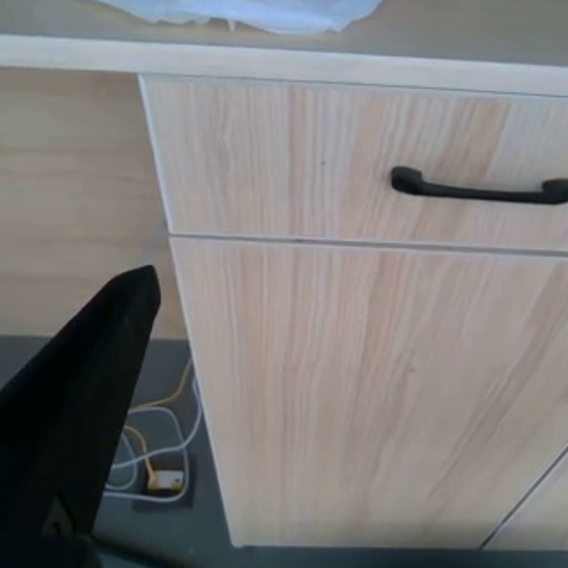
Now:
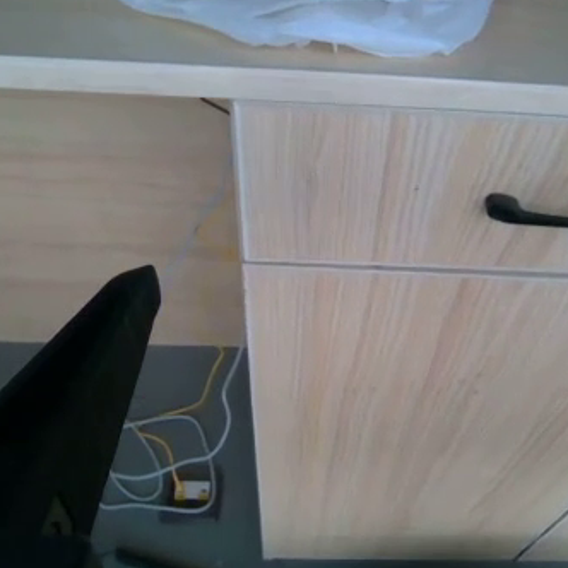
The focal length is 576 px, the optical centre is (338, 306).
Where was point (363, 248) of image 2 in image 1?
[281, 222]
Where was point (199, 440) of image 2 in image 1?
[174, 431]
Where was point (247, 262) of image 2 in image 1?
[172, 235]
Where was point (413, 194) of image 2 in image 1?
[320, 167]
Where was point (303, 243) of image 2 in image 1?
[223, 216]
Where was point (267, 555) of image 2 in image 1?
[236, 542]
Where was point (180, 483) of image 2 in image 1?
[154, 472]
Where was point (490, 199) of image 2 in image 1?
[394, 172]
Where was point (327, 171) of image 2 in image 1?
[236, 144]
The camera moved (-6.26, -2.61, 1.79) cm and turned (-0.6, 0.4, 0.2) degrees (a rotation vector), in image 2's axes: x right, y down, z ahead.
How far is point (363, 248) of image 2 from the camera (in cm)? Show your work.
In image 1: (281, 222)
Lens distortion: small
Corrected for the turn = (281, 222) rotated by (0.6, -0.4, -0.2) degrees = (277, 216)
Shift in x = 277 - 363 = -86 px
Pixels from centre = 277 - 338 = -61 px
Depth = (focal length * move right - pixels from centre * move ahead) / shift = (576 * (-6.26) - (-61) * 1.79) / (-86) = (-3605.76 - (-109.19)) / (-86) = -3496.57 / (-86) = 40.7 cm
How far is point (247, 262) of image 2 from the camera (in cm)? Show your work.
In image 1: (172, 235)
Lens distortion: small
Corrected for the turn = (172, 235) rotated by (0.6, -0.4, -0.2) degrees = (167, 229)
Shift in x = 167 - 247 = -80 px
Pixels from centre = 167 - 338 = -171 px
Depth = (focal length * move right - pixels from centre * move ahead) / shift = (576 * (-6.26) - (-171) * 1.79) / (-80) = (-3605.76 - (-306.09)) / (-80) = -3299.67 / (-80) = 41.2 cm
